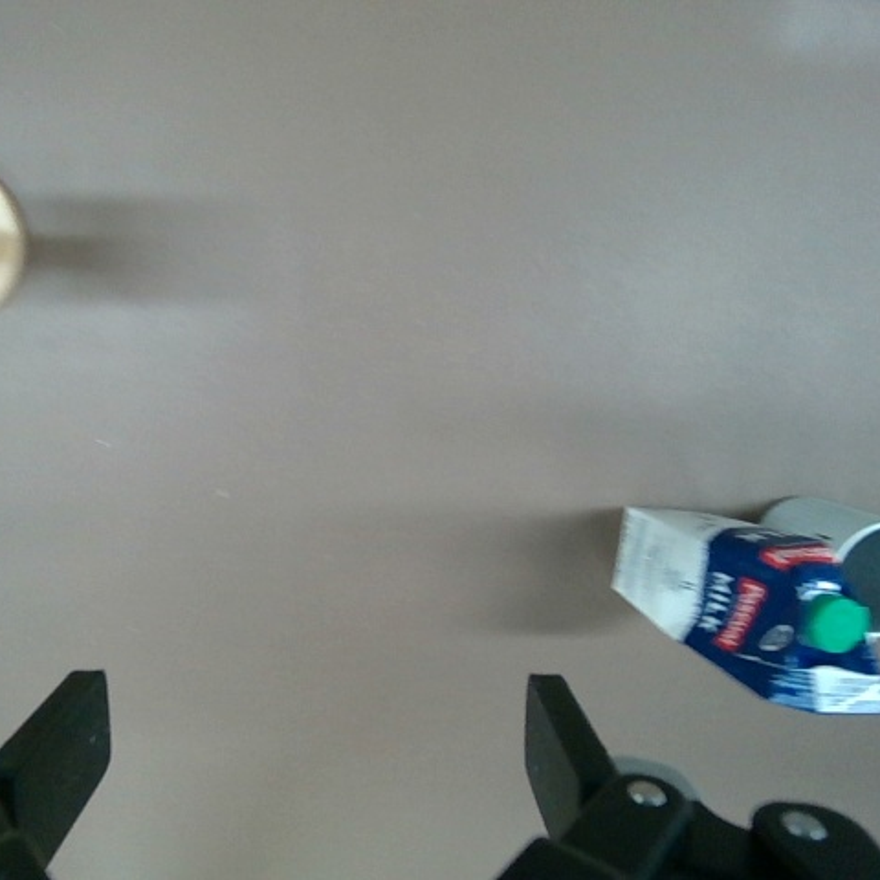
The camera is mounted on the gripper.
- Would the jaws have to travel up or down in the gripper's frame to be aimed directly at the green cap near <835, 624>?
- down
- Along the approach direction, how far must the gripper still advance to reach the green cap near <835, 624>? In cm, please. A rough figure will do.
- roughly 21 cm
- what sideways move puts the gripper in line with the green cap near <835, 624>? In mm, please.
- 267 mm right
